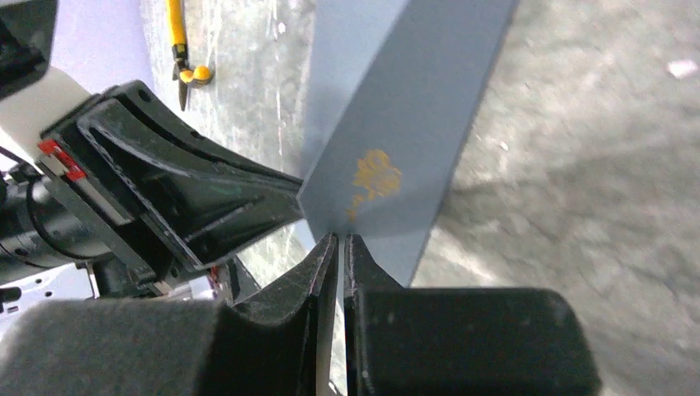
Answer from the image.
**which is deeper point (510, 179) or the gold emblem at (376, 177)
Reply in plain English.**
The gold emblem at (376, 177) is the farther one.

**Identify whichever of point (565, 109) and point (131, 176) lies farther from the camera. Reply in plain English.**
Point (131, 176) is further.

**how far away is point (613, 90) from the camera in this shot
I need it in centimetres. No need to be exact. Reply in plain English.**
Roughly 9 centimeters from the viewpoint.

